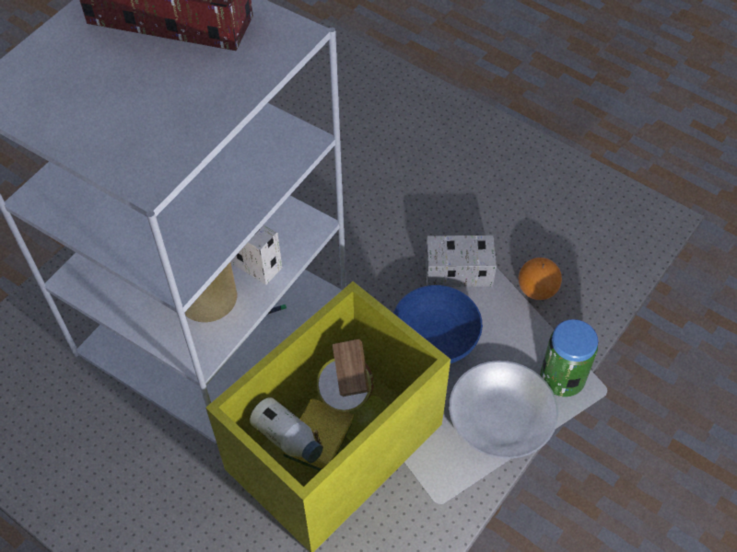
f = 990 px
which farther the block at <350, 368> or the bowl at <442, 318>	the bowl
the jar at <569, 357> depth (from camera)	5 ft
